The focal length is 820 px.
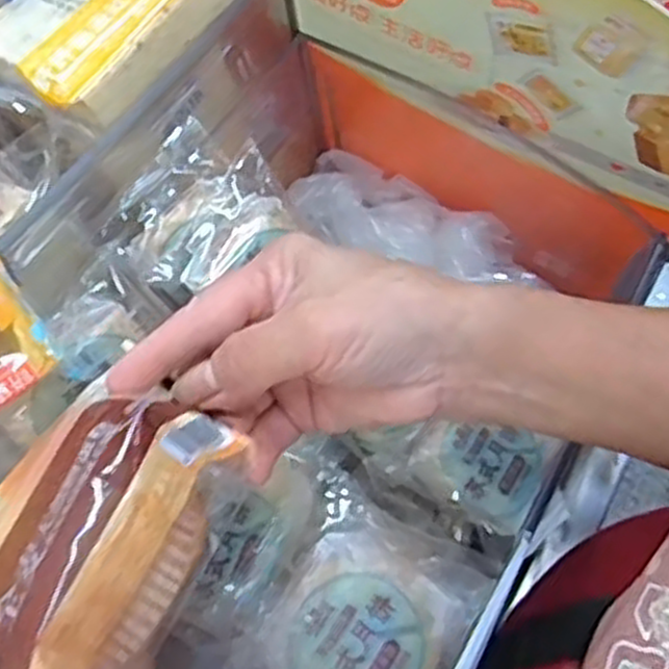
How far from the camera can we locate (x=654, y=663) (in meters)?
0.252

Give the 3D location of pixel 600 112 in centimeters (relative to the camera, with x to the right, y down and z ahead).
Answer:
(13.5, -11.2, 39.6)

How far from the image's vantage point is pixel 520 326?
309mm

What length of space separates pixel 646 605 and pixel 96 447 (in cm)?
18.1

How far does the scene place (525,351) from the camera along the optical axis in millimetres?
311

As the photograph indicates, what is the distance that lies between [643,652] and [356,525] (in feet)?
0.492

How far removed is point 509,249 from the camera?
542 millimetres

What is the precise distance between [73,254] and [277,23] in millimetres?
178

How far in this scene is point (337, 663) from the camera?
366 mm

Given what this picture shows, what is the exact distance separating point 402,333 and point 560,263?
0.276 meters

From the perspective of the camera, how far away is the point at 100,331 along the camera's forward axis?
0.377 metres

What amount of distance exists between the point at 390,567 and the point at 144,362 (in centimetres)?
14.6

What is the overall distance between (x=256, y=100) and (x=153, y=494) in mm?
279

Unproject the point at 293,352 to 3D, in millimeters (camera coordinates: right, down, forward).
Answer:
(-13, 5, 284)

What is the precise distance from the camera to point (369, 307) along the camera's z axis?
0.942 feet

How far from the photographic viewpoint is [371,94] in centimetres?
48.7

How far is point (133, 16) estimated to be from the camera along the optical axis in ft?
1.250

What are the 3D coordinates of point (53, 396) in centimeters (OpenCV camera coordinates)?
(-11.9, 2.4, 37.0)
